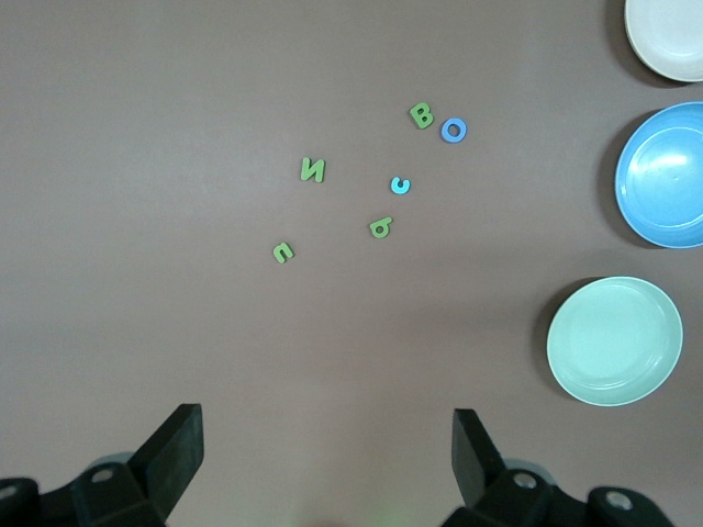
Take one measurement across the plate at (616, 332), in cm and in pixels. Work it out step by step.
True size ≈ 19.6 cm
Opposite edges: (615, 277), (615, 405)
Size in the image = 405 − 277 = 128 px
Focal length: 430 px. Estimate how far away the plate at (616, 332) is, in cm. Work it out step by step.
Distance from the camera = focal length × true size ÷ size in the image = 430 × 19.6 ÷ 128 = 65.8 cm
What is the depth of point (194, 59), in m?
0.58
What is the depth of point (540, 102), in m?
0.59
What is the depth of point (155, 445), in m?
0.12
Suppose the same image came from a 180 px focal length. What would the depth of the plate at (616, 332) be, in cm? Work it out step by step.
Distance from the camera = focal length × true size ÷ size in the image = 180 × 19.6 ÷ 128 = 27.6 cm
